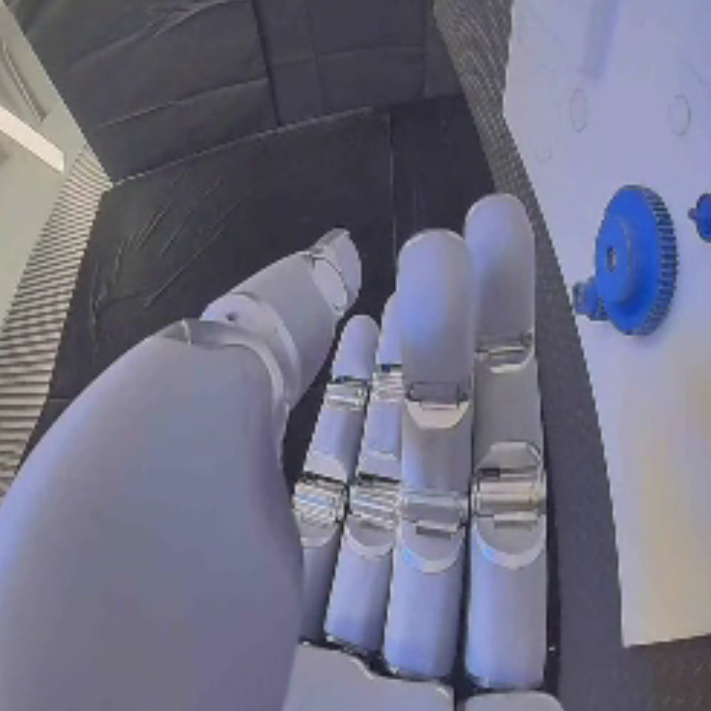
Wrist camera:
Q: which is deeper pixel (65, 203) or pixel (13, 449)
[A] pixel (65, 203)
[B] pixel (13, 449)
A: A
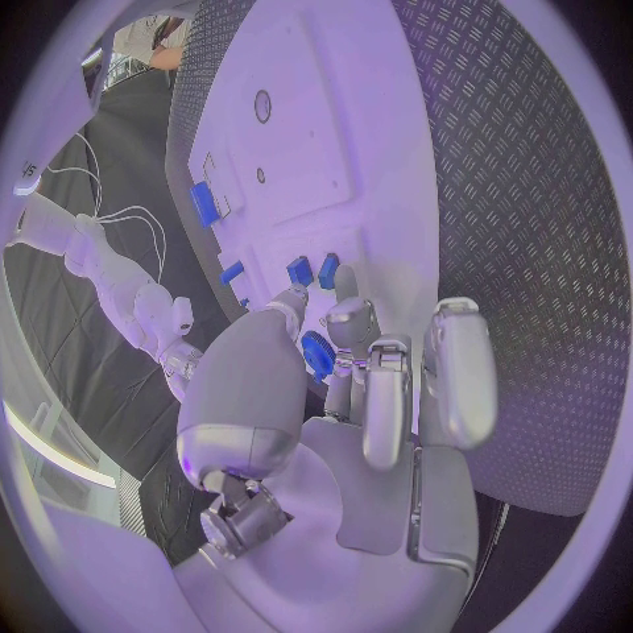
Q: which is deeper pixel (464, 249) or pixel (300, 183)
[A] pixel (464, 249)
[B] pixel (300, 183)
A: B
